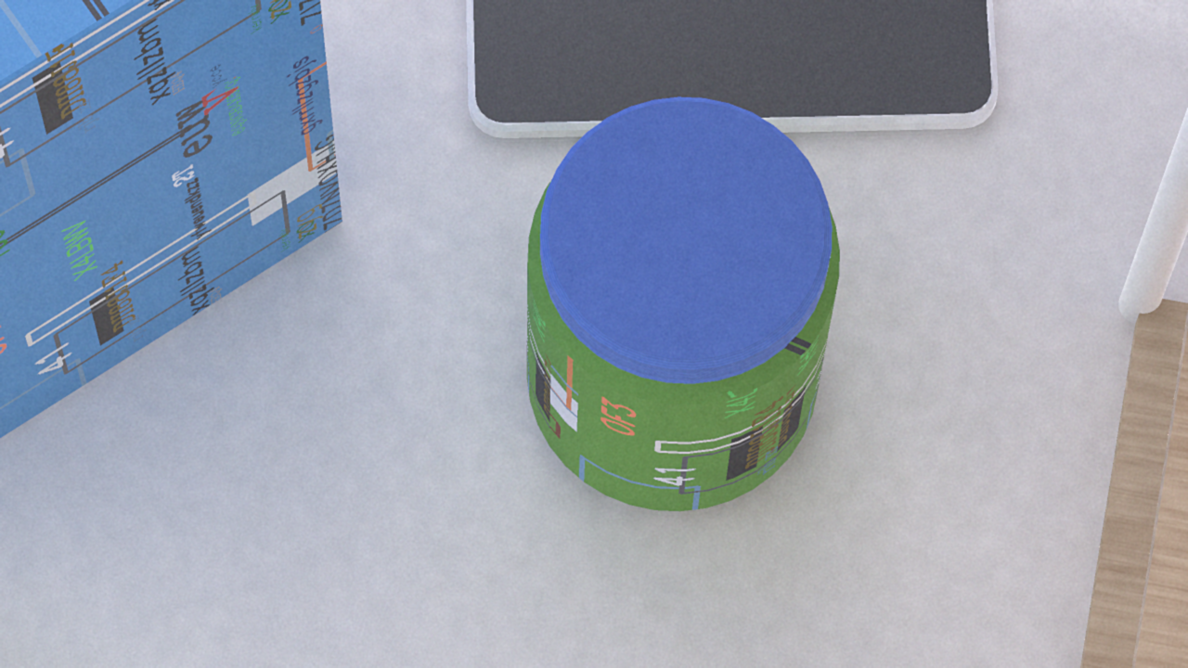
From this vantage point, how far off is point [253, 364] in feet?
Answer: 4.2ft
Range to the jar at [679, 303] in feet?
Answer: 3.8ft
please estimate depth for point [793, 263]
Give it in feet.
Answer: 3.8ft
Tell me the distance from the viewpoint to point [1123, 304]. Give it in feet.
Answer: 4.2ft
